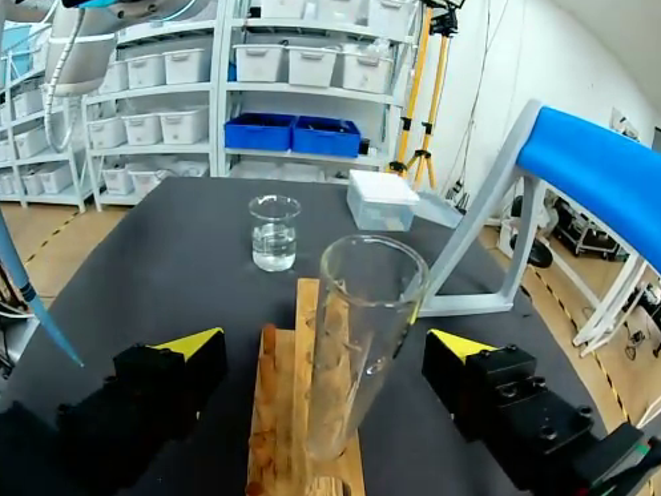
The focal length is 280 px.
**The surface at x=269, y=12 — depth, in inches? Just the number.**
46.3

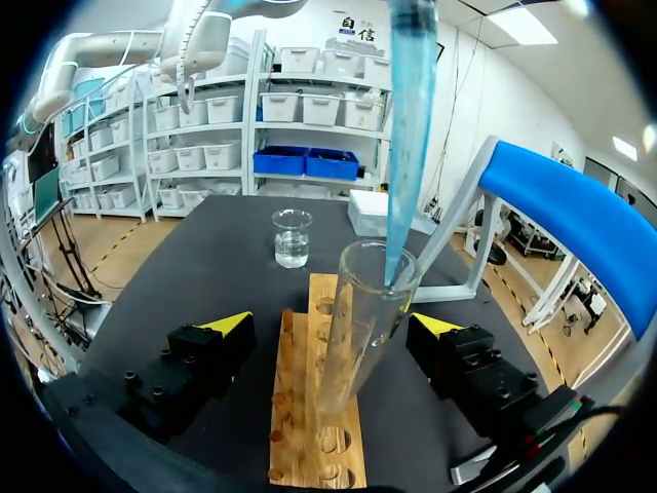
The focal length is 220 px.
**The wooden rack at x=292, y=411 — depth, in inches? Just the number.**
6.1

